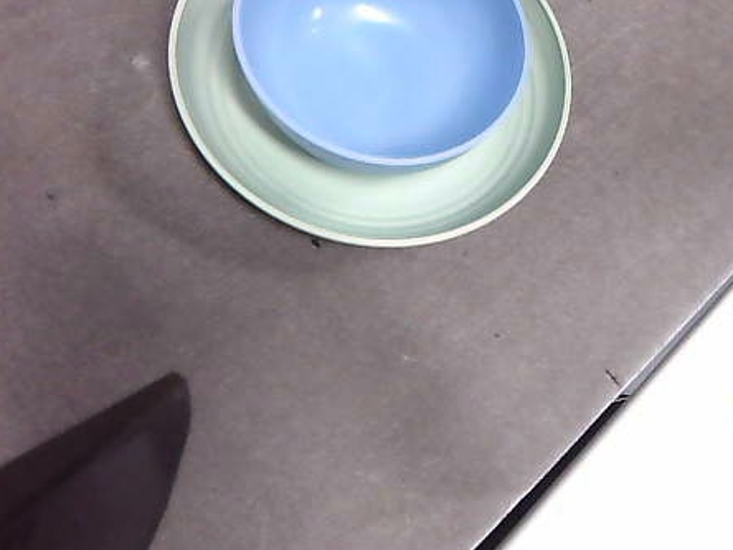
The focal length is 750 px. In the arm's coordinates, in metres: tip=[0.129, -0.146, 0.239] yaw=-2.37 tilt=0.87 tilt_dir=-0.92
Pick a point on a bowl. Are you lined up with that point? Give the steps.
Bowl: at (378, 37)
Going straight down, the gripper lands at: (400, 536)
Error right in the image ~ -0.023 m
Error up in the image ~ 0.250 m
Image right, in the arm's axes = (cos(yaw), sin(yaw)) = (cos(-2.37), sin(-2.37)) = (-0.717, -0.697)
Image up, in the arm's axes = (-sin(yaw), cos(yaw)) = (0.697, -0.717)
Move = error right * image right + error up * image up = -0.023 * (-0.717, -0.697) + 0.250 * (0.697, -0.717) = (0.191, -0.163) m
New position = tip + move = (0.129, -0.146) + (0.191, -0.163) = (0.320, -0.309) m
Distance to move = sqrt(0.191**2 + (-0.163)**2) = 0.251 m
Lined up (within 0.02 m)? 0.251 >= 0.02, so no
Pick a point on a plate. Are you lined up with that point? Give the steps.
Plate: at (362, 205)
Going straight down, the gripper lands at: (400, 536)
Error right in the image ~ -0.025 m
Error up in the image ~ 0.147 m
Image right, in the arm's axes = (cos(yaw), sin(yaw)) = (cos(-2.37), sin(-2.37)) = (-0.717, -0.697)
Image up, in the arm's axes = (-sin(yaw), cos(yaw)) = (0.697, -0.717)
Move = error right * image right + error up * image up = -0.025 * (-0.717, -0.697) + 0.147 * (0.697, -0.717) = (0.120, -0.088) m
New position = tip + move = (0.129, -0.146) + (0.120, -0.088) = (0.249, -0.234) m
Distance to move = sqrt(0.120**2 + (-0.088)**2) = 0.149 m
Lined up (within 0.02 m)? 0.149 >= 0.02, so no
